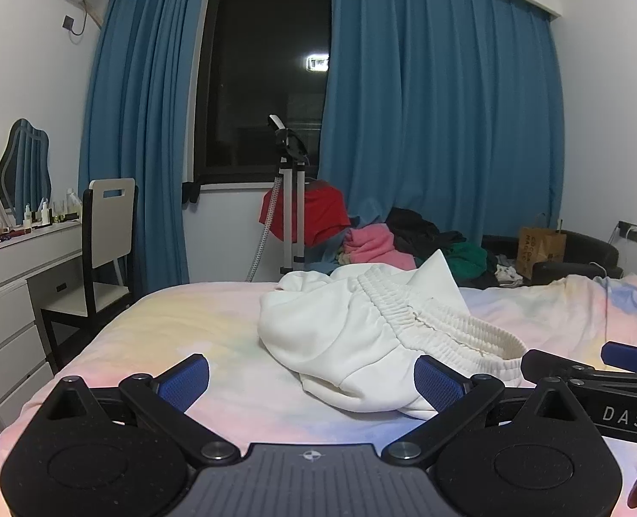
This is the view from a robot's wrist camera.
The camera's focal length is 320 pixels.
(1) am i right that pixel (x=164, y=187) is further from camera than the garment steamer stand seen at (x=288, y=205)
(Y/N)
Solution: Y
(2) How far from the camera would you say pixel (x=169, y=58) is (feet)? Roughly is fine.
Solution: About 5ft from the camera.
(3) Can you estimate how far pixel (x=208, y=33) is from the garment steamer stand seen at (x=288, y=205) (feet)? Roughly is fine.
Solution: The distance is about 5ft.
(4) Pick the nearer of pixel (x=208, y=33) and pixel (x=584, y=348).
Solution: That would be pixel (x=584, y=348).
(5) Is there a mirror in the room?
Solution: Yes, there is a mirror on the left side of the room.
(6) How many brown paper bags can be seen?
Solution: There is one brown paper bag.
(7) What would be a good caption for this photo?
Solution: A robot gripper reaches over a bed with a crumpled white garment on it.
